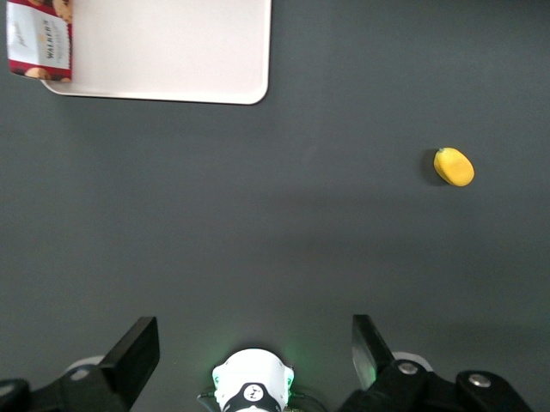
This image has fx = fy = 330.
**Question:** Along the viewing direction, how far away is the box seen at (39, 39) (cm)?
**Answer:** Looks like 48.7 cm.

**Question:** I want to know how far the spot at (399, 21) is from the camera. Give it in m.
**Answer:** Its depth is about 0.540 m.

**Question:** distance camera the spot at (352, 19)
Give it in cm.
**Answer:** 53.6 cm from the camera.

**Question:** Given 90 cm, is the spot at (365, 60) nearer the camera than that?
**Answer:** Yes.

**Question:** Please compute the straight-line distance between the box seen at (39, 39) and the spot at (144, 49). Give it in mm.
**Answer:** I'd say 144 mm.

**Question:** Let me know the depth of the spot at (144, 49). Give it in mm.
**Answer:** Approximately 536 mm.

